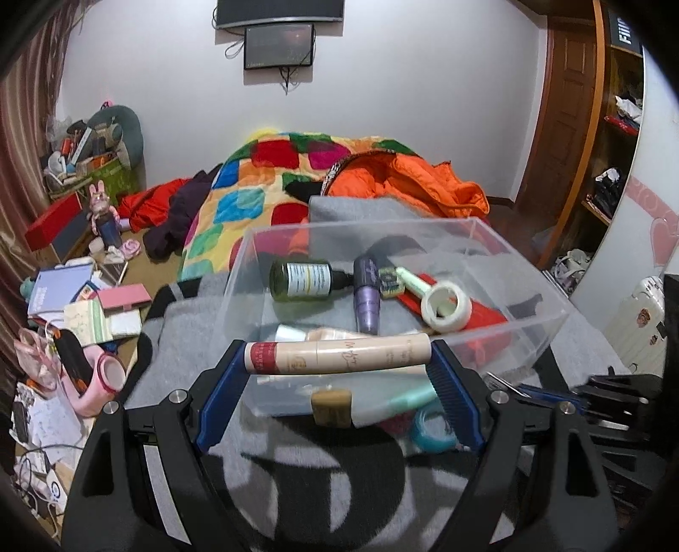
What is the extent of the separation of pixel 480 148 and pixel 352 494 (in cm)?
230.5

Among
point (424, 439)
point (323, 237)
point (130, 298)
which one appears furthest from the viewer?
point (130, 298)

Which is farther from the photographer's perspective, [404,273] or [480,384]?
[404,273]

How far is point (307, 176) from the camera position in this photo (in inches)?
28.98

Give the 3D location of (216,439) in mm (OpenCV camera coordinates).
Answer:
(-40, 54, 66)

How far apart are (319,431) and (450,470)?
97 millimetres

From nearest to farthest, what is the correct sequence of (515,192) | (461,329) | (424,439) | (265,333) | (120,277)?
1. (424,439)
2. (461,329)
3. (265,333)
4. (120,277)
5. (515,192)

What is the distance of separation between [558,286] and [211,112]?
2.339 metres

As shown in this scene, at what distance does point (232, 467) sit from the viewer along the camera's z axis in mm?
128

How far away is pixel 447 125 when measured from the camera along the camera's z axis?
5.213 feet

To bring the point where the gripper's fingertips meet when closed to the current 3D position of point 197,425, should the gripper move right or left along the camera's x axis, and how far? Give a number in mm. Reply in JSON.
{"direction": "left", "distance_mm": 43}

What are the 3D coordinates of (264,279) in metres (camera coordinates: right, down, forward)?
(-0.082, 0.005, 0.274)

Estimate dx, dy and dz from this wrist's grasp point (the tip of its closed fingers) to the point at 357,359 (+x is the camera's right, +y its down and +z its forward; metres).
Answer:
(0.008, 0.002, -0.021)

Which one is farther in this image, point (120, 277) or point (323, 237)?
point (120, 277)

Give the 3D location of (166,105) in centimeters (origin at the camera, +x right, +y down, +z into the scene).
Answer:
(-109.9, -107.1, 112.0)

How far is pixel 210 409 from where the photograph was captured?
6.8 cm

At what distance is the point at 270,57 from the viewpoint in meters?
1.065

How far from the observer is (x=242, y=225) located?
54.8 cm

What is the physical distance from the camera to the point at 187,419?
6.3 cm

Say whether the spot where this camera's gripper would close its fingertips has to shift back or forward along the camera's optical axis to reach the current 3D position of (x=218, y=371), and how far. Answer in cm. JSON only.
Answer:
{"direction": "back", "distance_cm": 4.3}

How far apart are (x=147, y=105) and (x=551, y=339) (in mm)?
2031

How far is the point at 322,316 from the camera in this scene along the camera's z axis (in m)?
0.253

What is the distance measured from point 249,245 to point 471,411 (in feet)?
0.717

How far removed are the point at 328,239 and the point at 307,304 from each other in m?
0.070

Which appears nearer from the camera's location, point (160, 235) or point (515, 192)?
point (160, 235)

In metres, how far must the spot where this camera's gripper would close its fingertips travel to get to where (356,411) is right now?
0.060

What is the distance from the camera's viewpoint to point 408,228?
0.268 metres
